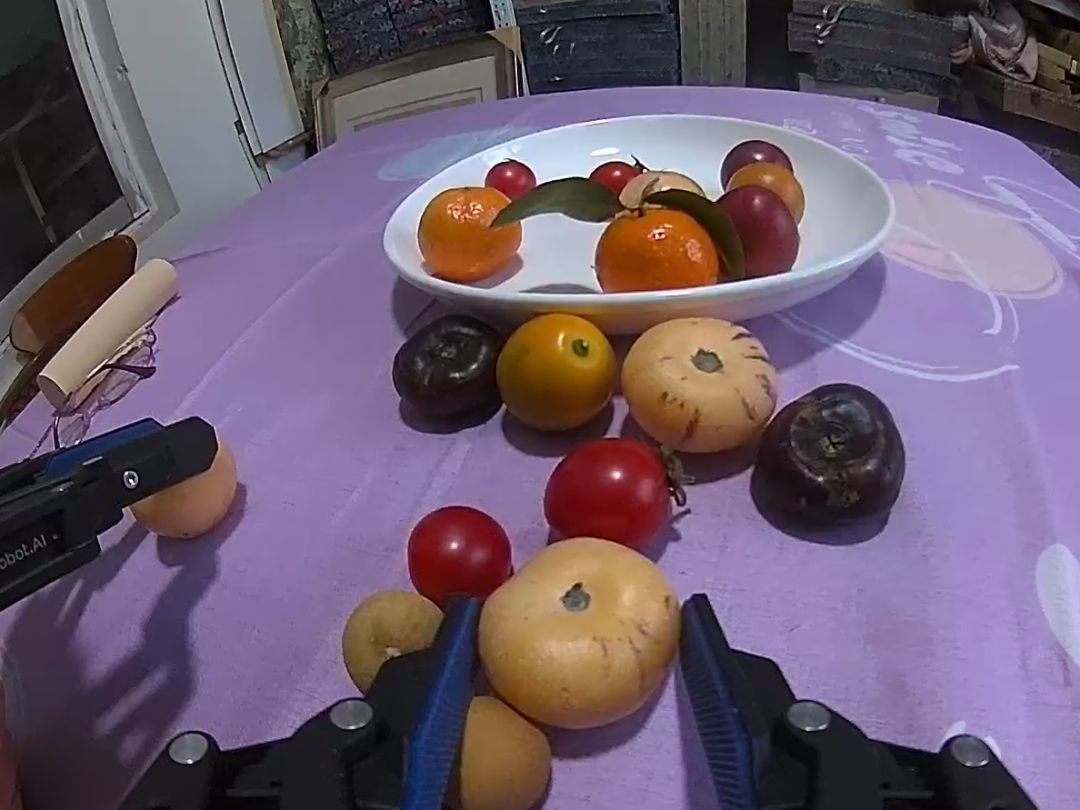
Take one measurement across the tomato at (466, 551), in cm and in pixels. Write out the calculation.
True size ≈ 2.7 cm
Endpoints: (408, 565), (508, 542)
Size in the image = √((508 − 408)² + (565 − 542)²) = 103 px
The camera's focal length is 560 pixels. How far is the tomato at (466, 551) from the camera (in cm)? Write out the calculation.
Depth = focal length × true size ÷ size in the image = 560 × 2.7 ÷ 103 = 14.7 cm
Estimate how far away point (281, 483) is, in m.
0.193
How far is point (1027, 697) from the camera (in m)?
0.103
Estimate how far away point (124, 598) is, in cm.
16.5
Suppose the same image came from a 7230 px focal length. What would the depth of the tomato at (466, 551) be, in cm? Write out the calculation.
Depth = focal length × true size ÷ size in the image = 7230 × 2.7 ÷ 103 = 189.5 cm
